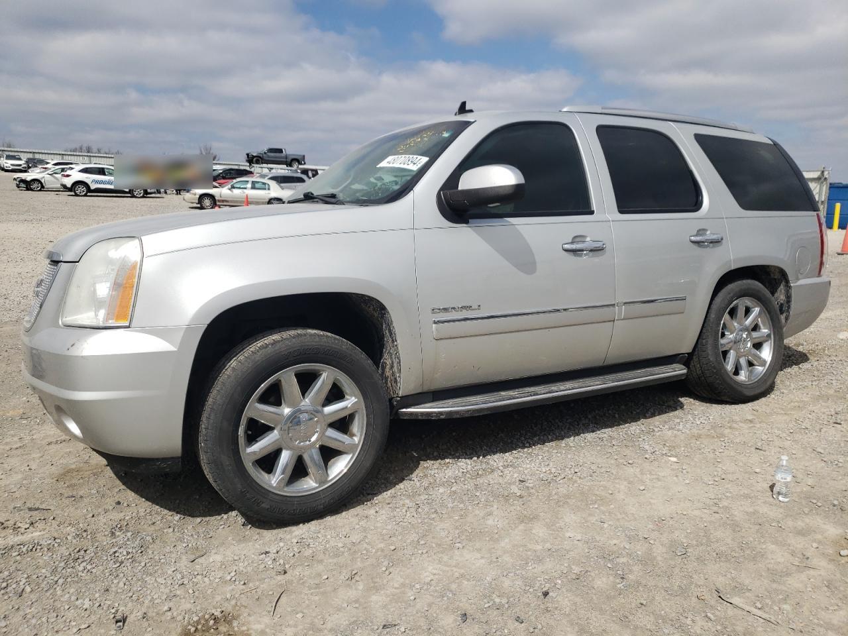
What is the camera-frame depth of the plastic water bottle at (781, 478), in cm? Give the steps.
Opposite edges: (785, 455), (780, 501)
True size across the line of sight ≈ 22.1 cm
Size in the image = √((785 - 780)² + (501 - 455)²) = 46 px
Focal length ≈ 670 px
Distance = focal length · true size / size in the image = 670 · 22.1 / 46 = 321.9 cm
